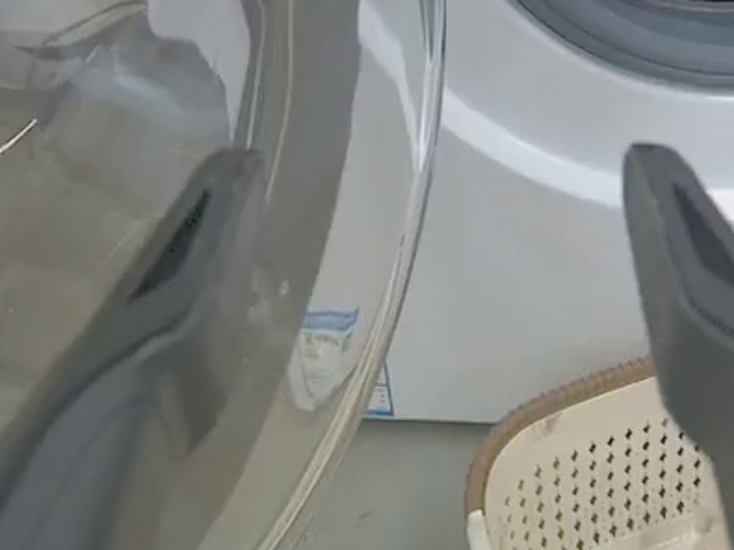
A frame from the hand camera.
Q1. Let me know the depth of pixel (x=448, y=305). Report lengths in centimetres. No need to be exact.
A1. Roughly 62cm from the viewpoint.

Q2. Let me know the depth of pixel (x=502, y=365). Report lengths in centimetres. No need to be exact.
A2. Roughly 66cm from the viewpoint.

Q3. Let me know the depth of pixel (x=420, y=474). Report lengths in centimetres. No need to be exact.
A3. Roughly 73cm from the viewpoint.

